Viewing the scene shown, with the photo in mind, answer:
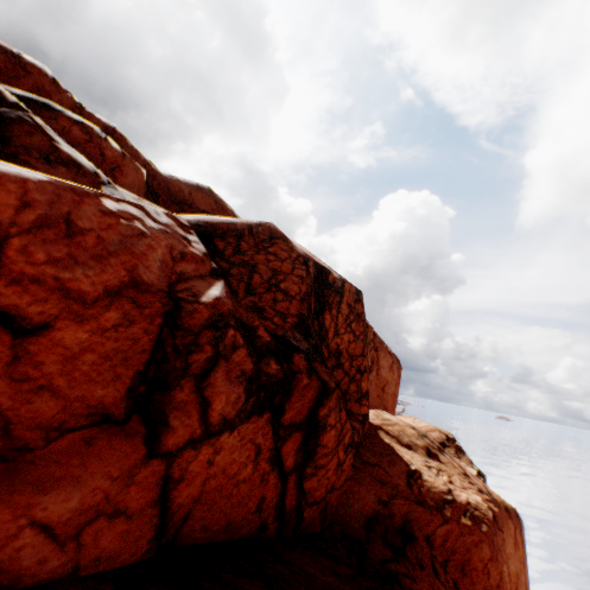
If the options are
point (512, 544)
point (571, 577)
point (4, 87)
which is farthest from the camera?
point (571, 577)

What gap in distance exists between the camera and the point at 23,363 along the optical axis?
5.32m

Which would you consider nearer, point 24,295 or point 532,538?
point 24,295

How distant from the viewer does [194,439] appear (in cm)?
657

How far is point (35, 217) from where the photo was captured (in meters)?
5.34

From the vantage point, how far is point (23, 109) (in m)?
13.6

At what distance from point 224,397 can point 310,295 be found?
4376mm

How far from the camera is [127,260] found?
6713 millimetres

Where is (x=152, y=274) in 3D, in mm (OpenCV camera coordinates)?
(-2739, -367, 7216)

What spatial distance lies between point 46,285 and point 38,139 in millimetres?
9984

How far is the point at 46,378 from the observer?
18.0ft

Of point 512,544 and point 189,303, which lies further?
point 512,544

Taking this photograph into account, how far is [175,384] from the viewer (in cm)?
675

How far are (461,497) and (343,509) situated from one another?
5049mm

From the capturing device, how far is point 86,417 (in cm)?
582

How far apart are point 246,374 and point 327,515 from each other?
222 inches

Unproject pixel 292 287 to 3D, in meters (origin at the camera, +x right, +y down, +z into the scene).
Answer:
(-0.08, -0.16, 10.13)

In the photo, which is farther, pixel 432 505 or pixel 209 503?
pixel 432 505

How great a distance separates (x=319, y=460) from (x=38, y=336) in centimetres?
701

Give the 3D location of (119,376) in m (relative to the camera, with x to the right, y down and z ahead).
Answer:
(-2.98, 1.40, 6.22)

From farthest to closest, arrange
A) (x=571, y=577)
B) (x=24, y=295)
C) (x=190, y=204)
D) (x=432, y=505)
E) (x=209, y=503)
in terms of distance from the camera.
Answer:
(x=571, y=577), (x=190, y=204), (x=432, y=505), (x=209, y=503), (x=24, y=295)

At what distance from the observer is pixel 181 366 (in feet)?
22.5

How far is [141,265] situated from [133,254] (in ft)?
0.84
